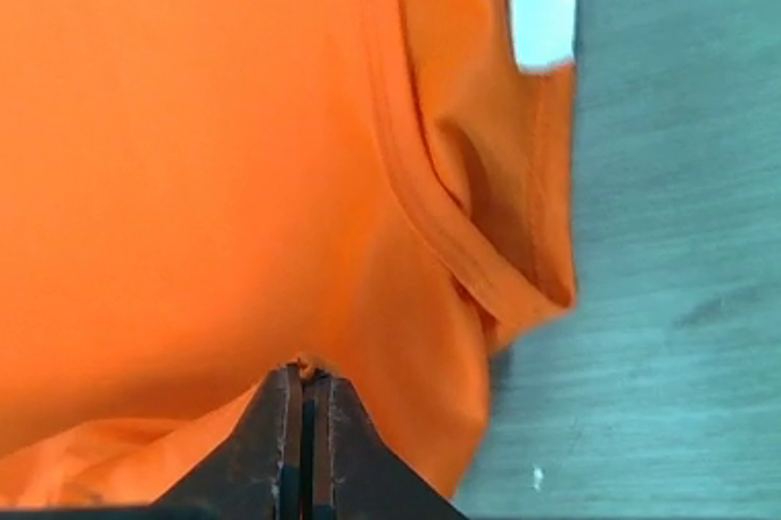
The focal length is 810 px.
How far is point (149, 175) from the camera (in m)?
0.292
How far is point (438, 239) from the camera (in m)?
0.237
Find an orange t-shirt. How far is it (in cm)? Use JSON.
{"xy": [81, 114], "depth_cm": 29.5}
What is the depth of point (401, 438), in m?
0.251
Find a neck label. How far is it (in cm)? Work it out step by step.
Location: (541, 19)
Endpoints: (508, 25), (576, 25)
Apparent span = 576 - 508 = 68 px
True span ≈ 1.9 cm
Distance = focal length × true span / apparent span = 810 × 1.9 / 68 = 22.6 cm
